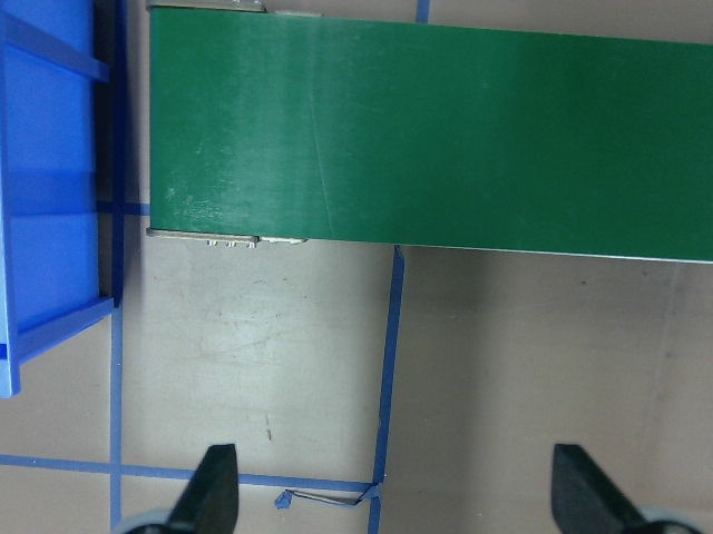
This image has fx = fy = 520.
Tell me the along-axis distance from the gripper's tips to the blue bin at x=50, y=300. 20.7 centimeters
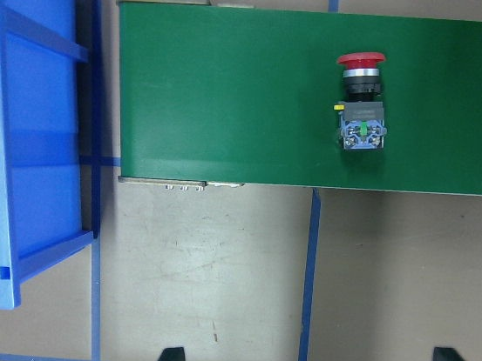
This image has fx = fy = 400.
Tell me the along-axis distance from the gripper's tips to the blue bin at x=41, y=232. 20.3 centimeters
